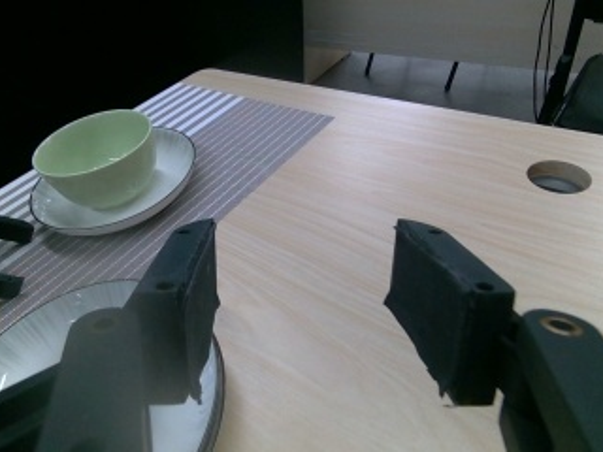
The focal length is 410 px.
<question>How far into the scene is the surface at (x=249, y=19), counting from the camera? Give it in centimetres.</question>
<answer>approximately 148.3 cm</answer>
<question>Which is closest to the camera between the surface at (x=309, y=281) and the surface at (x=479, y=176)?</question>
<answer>the surface at (x=309, y=281)</answer>
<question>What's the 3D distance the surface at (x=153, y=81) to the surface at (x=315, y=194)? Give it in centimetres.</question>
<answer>approximately 142.3 cm</answer>
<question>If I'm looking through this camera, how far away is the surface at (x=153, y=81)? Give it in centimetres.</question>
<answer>approximately 157.7 cm</answer>
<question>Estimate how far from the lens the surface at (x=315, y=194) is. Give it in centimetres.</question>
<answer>approximately 40.7 cm</answer>
